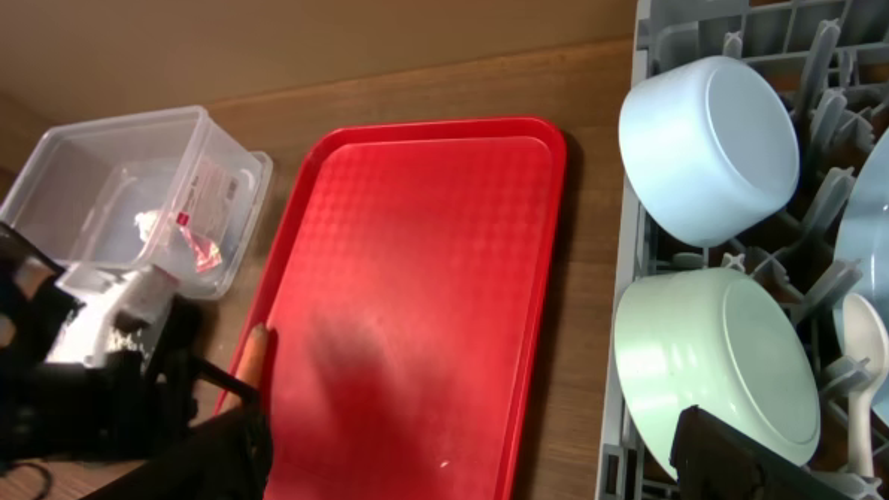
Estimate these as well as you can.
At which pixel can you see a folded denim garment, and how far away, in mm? can't see any folded denim garment
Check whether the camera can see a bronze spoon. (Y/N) N
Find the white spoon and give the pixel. x=865, y=336
